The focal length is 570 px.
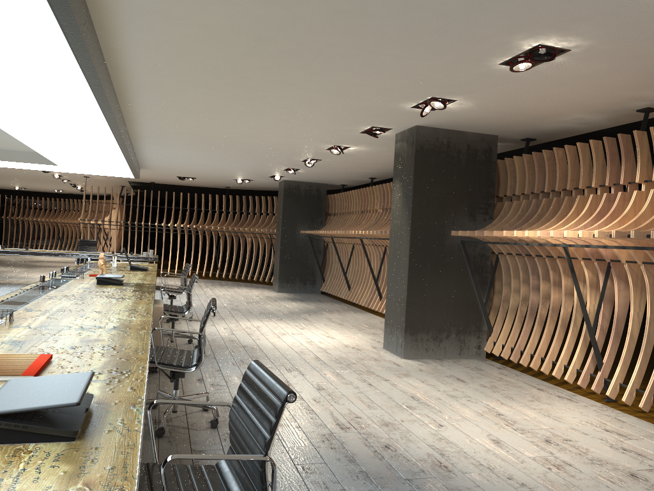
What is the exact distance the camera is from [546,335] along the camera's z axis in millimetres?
6176

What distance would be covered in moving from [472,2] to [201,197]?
74.2 ft

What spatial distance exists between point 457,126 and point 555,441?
149 inches

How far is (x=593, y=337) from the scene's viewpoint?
5257mm

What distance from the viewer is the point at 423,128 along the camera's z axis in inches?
266

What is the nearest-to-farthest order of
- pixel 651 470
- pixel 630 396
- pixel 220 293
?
pixel 651 470
pixel 630 396
pixel 220 293

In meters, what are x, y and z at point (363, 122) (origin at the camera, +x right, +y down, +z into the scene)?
(0.43, -1.35, 6.76)

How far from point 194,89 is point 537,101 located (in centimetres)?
335

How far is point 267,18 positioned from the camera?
3.73 metres

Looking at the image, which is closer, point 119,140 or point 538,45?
point 538,45

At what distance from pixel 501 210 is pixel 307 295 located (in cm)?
725

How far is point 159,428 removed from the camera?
371cm

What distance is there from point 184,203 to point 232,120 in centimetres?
2467

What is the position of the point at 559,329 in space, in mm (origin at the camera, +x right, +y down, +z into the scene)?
(2469, 994, 6007)

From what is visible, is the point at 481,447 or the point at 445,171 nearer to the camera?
the point at 481,447

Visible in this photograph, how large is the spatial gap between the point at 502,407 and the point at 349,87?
3.17 meters

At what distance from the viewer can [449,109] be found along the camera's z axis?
19.3 feet

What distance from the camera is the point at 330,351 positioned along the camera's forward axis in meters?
6.87

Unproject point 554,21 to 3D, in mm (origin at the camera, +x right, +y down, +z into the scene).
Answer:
(1407, -1323, 3499)

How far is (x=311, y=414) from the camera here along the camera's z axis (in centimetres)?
436

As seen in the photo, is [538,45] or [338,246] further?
[338,246]

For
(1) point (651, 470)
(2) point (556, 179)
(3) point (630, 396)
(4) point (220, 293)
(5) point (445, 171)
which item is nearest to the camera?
(1) point (651, 470)

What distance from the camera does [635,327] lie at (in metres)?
5.15
